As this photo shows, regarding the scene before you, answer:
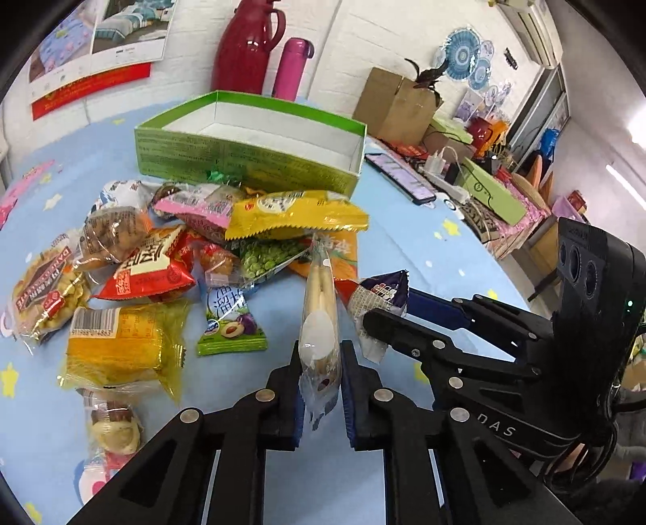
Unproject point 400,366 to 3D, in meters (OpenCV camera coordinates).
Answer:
(0.064, 0.068, 0.193)

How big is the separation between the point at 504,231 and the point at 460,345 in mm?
702

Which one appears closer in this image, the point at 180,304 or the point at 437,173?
the point at 180,304

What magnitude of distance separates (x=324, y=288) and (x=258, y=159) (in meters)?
0.17

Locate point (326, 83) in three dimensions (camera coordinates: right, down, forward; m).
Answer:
(0.008, -0.631, 0.597)

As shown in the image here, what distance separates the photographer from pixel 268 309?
189 mm

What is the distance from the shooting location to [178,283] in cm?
13.9

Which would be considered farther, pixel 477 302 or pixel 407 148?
pixel 407 148

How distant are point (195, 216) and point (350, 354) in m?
0.14

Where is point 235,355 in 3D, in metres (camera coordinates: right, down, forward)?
(-0.062, 0.050, 0.161)

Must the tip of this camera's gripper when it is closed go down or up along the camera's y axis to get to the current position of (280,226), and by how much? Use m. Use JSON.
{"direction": "up", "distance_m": 0.067}

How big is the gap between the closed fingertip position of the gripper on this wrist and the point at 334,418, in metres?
0.06

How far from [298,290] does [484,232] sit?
0.61 meters

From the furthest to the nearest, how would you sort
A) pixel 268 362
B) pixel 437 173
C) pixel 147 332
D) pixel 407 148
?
pixel 407 148
pixel 437 173
pixel 268 362
pixel 147 332

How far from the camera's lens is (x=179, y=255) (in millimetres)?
162

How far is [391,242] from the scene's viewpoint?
0.28 metres

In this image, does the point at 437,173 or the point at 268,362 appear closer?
the point at 268,362

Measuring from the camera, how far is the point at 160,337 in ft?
0.40

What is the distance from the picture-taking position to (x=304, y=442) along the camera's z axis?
0.14 meters

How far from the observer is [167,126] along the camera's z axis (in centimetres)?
24.1

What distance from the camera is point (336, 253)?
223 mm

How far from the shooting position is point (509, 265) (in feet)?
5.51

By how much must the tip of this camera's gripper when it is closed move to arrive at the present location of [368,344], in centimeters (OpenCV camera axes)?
(2.6, 0.0, 0.9)

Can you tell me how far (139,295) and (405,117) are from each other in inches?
34.73

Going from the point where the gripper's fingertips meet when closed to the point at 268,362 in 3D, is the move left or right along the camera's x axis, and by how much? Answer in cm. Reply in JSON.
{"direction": "left", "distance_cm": 3.9}

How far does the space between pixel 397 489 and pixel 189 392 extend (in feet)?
0.48

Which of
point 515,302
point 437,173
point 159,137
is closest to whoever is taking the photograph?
point 159,137
